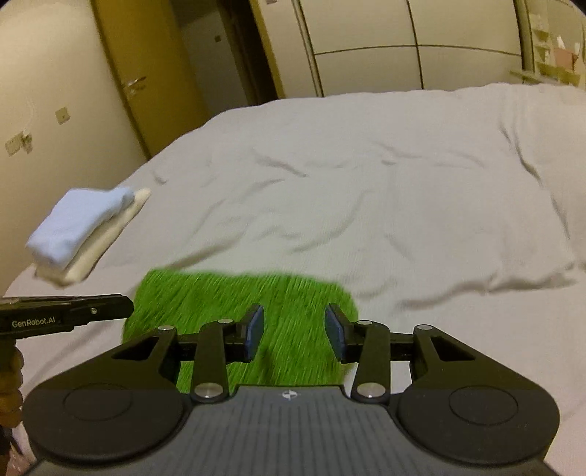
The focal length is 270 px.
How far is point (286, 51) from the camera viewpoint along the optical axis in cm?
141.2

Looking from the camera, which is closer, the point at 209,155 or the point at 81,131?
the point at 209,155

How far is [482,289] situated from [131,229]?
60.4 centimetres

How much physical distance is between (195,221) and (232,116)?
723 millimetres

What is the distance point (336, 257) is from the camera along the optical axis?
31.9 centimetres

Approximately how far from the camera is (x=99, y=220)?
455mm

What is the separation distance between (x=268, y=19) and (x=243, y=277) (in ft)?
5.948

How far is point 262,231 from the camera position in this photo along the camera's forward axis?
38.4 centimetres

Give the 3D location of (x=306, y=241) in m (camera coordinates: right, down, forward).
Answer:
(0.016, -0.011, 0.351)

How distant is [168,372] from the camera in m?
0.067

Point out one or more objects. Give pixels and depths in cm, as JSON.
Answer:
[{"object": "green knit garment", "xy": [220, 304], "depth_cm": 21.2}]

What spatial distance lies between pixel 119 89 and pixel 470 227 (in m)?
1.803

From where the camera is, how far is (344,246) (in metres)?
0.330

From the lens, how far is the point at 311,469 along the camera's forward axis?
35 mm

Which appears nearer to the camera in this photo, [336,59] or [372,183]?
[372,183]

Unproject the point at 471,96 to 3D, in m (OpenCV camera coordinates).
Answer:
(0.570, -0.492, 0.627)

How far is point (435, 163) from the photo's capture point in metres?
0.408
